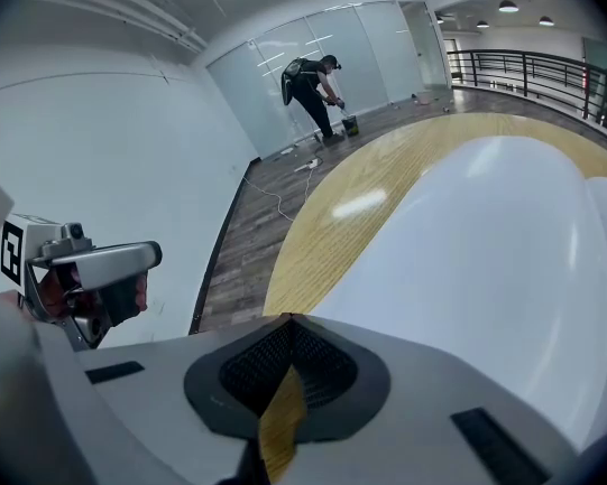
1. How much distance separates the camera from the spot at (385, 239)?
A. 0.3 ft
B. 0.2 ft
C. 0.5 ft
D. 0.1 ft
C
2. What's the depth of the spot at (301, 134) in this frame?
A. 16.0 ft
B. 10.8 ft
B
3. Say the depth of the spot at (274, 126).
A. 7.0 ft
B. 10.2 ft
B
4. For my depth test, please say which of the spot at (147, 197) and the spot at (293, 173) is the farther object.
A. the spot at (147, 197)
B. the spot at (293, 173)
B
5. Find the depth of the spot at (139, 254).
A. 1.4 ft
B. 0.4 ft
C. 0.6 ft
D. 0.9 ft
B
